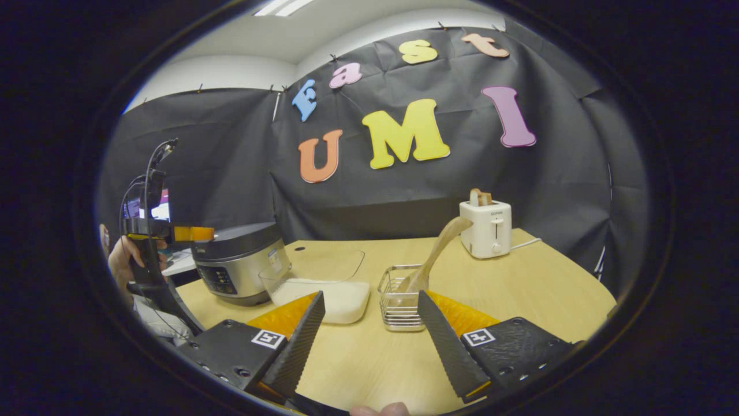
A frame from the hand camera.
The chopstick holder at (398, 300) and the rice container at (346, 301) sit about 9.0cm from each other.
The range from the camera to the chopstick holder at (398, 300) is 26.2cm.
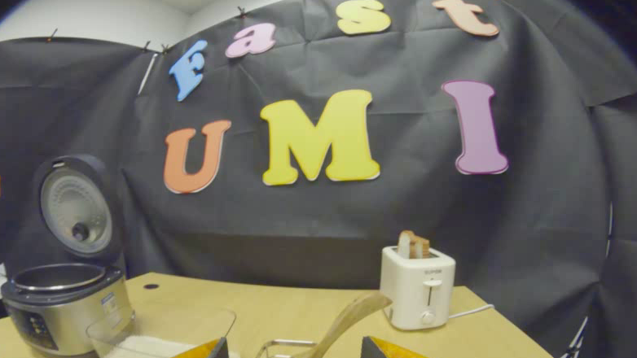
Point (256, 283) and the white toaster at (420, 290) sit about 55.6cm from each other.
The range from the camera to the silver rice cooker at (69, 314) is 20.9cm.
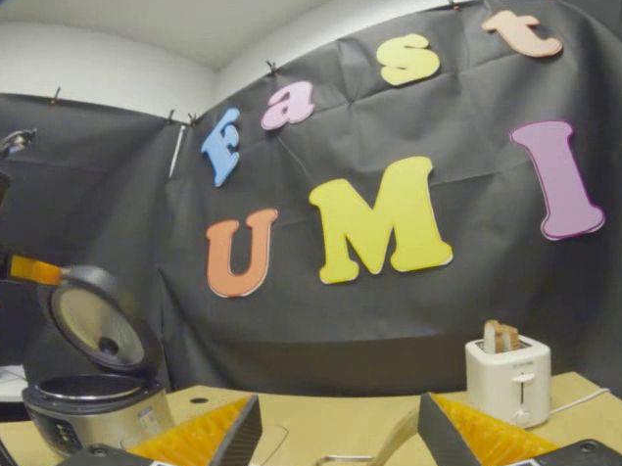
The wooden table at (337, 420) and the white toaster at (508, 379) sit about 39.9cm from each other.
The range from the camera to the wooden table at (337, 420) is 59.1cm.
